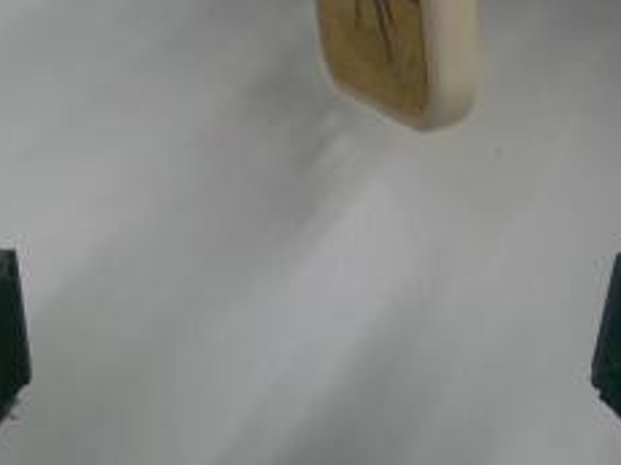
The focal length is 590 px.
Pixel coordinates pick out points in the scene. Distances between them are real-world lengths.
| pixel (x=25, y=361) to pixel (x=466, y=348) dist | 5.0 inches. |
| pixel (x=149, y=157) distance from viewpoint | 7.9 inches. |
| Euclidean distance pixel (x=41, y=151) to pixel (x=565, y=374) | 7.2 inches. |
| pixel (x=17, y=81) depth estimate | 8.4 inches. |
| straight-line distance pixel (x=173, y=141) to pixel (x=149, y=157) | 0.4 inches. |
